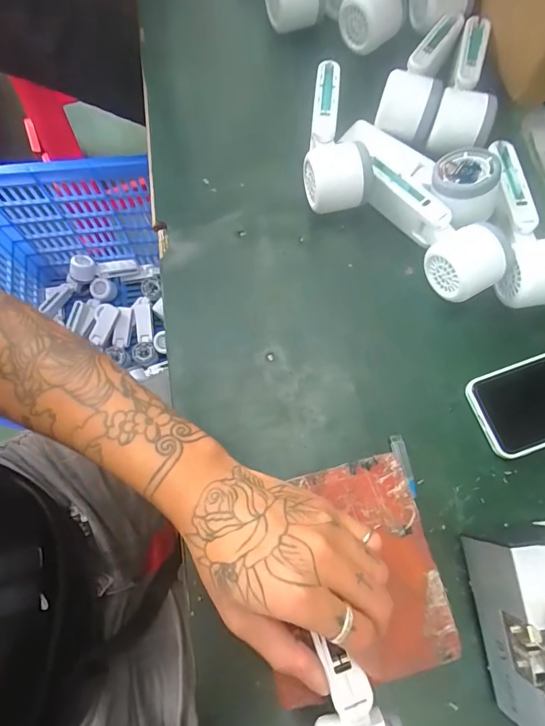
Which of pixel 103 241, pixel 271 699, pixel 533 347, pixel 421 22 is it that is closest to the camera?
pixel 271 699

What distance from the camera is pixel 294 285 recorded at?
0.41m

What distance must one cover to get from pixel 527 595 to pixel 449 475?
0.360ft

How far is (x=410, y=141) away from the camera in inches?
17.64

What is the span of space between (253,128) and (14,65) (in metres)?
0.44

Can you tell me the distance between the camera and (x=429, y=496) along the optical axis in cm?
36.5

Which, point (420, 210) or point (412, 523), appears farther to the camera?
point (420, 210)

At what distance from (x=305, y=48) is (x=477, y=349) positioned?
414 mm

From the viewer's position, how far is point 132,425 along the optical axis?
28.4 centimetres

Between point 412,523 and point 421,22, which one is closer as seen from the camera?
point 412,523

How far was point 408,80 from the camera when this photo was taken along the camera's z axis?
1.426 ft

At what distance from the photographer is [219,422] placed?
38.0 cm

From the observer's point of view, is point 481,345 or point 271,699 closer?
point 271,699

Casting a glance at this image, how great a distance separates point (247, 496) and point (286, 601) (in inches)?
2.48

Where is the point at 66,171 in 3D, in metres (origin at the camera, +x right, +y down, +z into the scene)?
(-0.397, -0.370, 0.828)

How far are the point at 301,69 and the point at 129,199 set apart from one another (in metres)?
0.55

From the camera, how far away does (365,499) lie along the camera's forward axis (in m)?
0.32

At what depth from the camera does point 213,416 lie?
38.1 centimetres

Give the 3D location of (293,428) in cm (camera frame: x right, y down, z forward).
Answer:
(1.8, 5.8, 38.1)

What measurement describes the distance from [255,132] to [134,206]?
478 millimetres

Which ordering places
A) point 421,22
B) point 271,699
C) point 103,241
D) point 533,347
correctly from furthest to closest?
point 103,241 > point 421,22 > point 533,347 > point 271,699

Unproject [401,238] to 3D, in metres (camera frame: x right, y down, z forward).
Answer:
(0.128, -0.123, 0.426)

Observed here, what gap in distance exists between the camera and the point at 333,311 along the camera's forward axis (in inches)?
16.30
